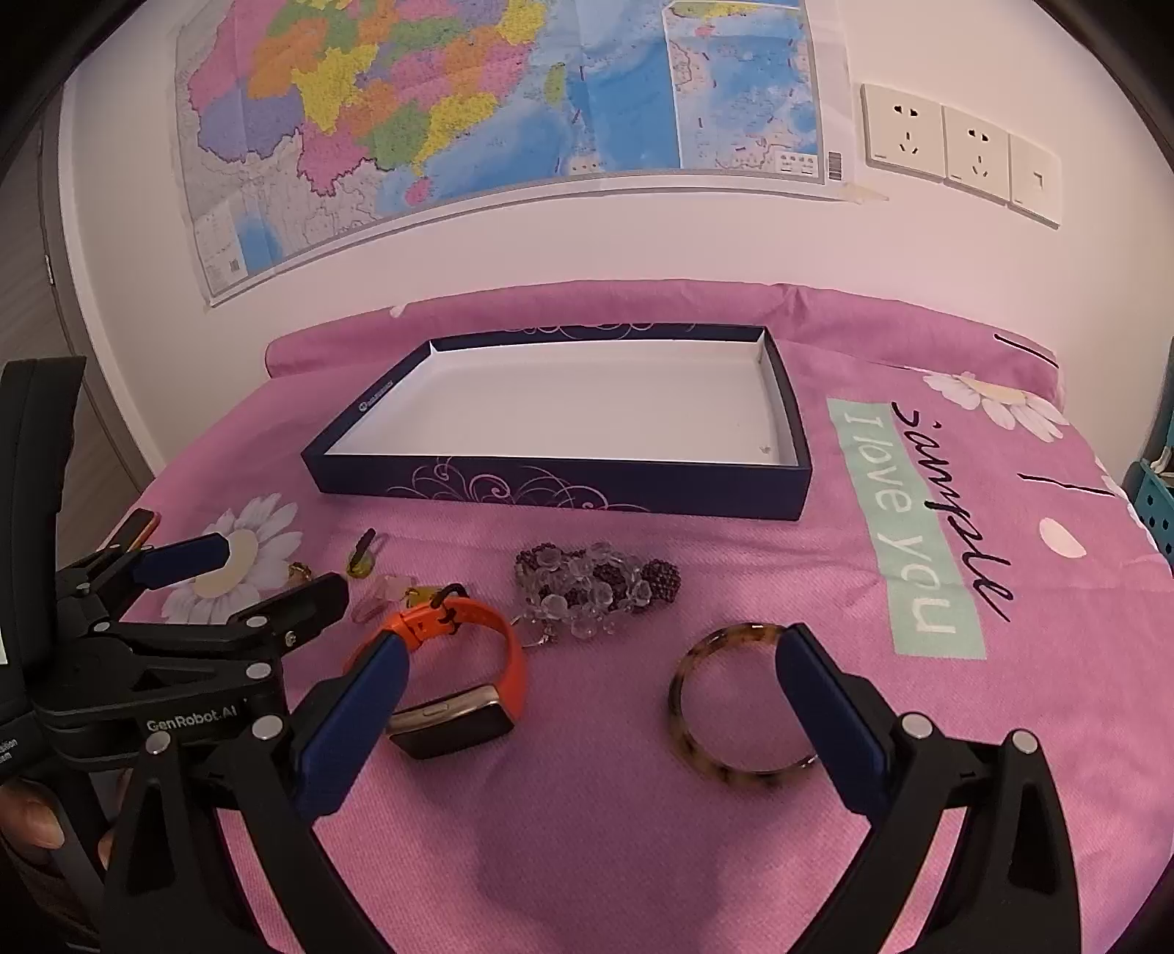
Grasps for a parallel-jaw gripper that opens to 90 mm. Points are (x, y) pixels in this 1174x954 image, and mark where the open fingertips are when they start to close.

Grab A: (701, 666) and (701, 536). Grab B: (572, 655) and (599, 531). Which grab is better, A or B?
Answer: B

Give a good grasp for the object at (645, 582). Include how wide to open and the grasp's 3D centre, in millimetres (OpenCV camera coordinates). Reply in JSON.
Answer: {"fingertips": [[572, 652], [610, 535]], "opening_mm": 61, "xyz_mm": [1, 33, 182]}

